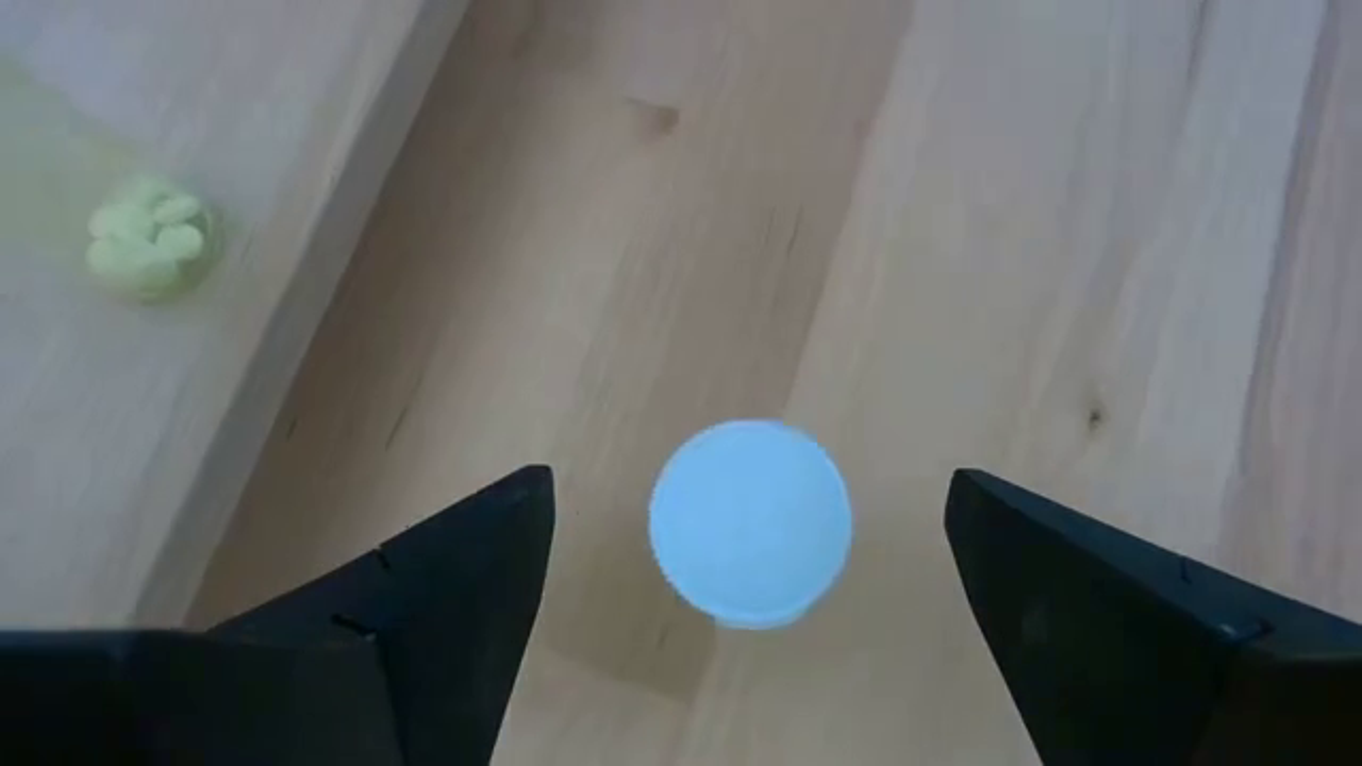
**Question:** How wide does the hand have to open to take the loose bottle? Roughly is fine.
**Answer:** 27 mm

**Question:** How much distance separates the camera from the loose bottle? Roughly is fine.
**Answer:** 91 mm

